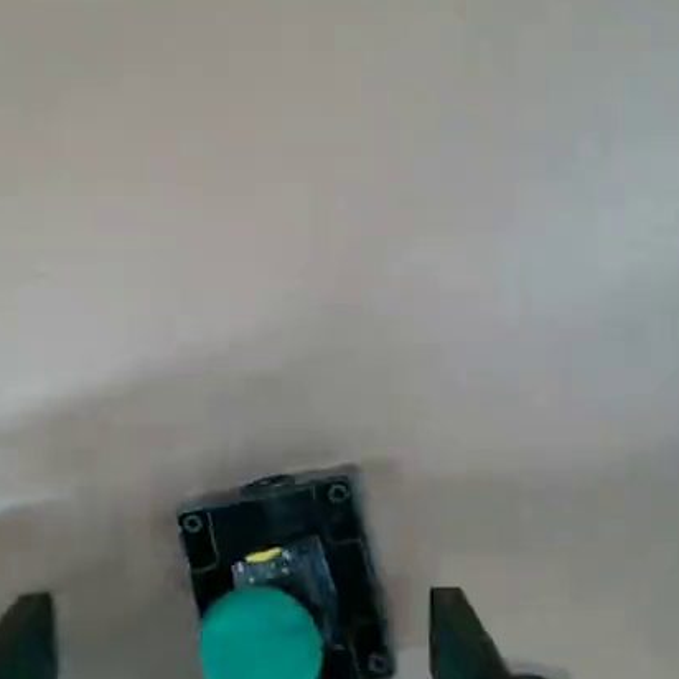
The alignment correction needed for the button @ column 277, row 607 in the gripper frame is 0.6 centimetres to the right and 2.7 centimetres down.
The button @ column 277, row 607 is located 5.3 centimetres from the end effector's fingertips.
